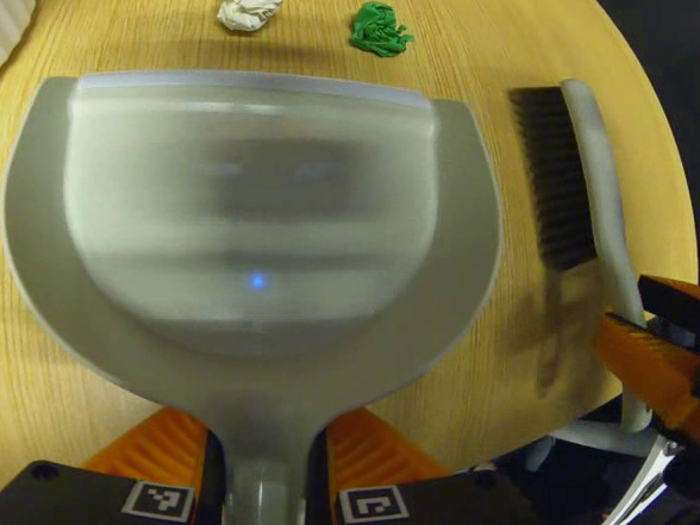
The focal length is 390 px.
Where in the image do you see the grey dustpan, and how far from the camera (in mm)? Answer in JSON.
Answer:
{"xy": [250, 205], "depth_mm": 128}

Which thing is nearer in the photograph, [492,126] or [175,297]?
[175,297]

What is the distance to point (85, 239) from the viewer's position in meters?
0.107

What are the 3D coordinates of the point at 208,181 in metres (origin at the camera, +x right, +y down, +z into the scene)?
(-0.049, -0.032, 0.123)

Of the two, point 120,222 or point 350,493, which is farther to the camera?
point 120,222

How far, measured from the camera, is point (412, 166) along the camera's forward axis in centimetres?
14.8

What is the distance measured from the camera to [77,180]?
10.5cm

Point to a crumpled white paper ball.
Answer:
(249, 0)

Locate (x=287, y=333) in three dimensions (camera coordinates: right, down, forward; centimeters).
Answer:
(-2.1, 2.9, 13.0)

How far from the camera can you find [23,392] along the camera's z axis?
0.345 ft

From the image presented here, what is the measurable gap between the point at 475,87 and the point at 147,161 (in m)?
0.176

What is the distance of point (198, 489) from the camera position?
70mm

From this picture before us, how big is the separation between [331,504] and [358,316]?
0.079 m

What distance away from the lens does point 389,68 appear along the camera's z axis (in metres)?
0.163

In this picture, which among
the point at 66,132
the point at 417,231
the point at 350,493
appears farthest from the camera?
the point at 417,231

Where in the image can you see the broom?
[589, 169]

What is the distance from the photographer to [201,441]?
0.091 metres

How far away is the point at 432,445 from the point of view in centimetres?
17.7

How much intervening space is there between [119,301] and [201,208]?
48 millimetres

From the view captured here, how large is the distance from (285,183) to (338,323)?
0.199ft

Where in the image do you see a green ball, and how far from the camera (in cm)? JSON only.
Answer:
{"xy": [381, 30], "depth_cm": 15.0}
